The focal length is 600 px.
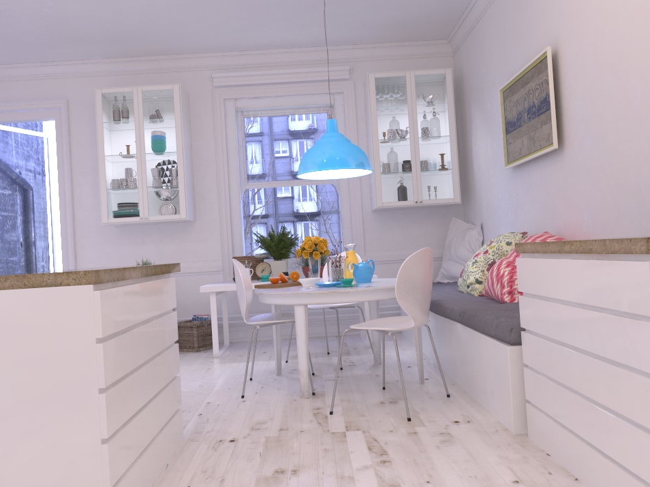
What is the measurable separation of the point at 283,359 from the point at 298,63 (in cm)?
307

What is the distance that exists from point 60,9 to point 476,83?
11.8 ft

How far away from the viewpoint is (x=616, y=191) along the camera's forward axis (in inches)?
123

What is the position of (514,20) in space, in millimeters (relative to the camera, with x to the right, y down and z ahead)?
(1386, -1634, 4427)

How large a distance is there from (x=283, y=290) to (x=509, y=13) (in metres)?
2.70

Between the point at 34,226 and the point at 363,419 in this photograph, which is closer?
the point at 363,419

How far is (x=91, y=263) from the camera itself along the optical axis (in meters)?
6.10

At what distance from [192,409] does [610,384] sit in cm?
233

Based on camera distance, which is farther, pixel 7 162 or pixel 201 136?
pixel 7 162

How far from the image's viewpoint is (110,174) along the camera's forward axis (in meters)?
5.73

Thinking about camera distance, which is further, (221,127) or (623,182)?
(221,127)

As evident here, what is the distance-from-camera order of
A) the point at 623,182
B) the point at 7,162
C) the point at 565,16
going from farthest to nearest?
the point at 7,162
the point at 565,16
the point at 623,182

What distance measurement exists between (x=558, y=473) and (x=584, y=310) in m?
0.65

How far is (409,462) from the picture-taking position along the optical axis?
2415mm

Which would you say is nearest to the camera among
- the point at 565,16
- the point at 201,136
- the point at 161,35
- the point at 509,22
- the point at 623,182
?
the point at 623,182

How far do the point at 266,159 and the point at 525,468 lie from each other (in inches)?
181

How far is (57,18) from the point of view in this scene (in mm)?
5003

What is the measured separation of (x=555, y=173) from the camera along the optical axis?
387cm

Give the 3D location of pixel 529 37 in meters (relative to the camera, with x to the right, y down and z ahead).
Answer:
(1.41, -1.42, 4.16)

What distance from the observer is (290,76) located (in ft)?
20.0

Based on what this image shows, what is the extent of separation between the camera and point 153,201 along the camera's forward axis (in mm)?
5732

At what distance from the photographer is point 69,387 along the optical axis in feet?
6.12

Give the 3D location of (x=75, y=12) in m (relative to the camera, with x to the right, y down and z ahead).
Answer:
(-2.05, -1.89, 4.90)
